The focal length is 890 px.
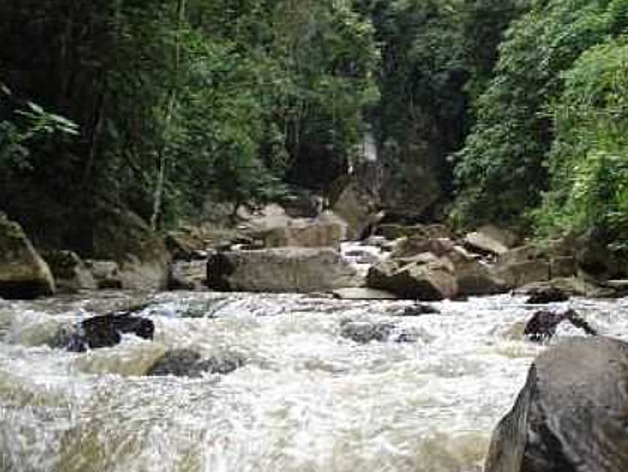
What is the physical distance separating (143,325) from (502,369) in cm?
309

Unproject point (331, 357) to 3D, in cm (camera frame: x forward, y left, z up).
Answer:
(699, -14, -94)

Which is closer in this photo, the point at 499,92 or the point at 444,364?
the point at 444,364

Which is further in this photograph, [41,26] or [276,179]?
[276,179]

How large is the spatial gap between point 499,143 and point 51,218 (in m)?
11.3

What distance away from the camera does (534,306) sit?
10.2 meters

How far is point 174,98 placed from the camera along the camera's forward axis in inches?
592

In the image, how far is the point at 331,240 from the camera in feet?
64.8

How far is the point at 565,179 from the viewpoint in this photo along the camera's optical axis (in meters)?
16.3

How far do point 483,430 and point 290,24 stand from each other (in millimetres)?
11727

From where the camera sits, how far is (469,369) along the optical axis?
6505mm

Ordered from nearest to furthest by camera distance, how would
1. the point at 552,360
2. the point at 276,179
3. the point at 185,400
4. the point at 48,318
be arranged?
the point at 552,360, the point at 185,400, the point at 48,318, the point at 276,179

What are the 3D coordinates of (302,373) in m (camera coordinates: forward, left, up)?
(6.40, 0.08, -0.98)

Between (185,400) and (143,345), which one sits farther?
(143,345)

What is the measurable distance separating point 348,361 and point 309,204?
2413cm

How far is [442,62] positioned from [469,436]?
78.9 feet

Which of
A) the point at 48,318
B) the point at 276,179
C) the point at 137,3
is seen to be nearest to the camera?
the point at 48,318

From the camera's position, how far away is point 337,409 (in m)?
5.43

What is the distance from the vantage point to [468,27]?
997 inches

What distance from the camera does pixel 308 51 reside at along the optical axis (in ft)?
88.9

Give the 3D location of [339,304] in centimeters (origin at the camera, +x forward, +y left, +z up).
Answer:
(1030, -30, -79)

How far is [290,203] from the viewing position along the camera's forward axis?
30968 mm

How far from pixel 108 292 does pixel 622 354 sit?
7.86 meters
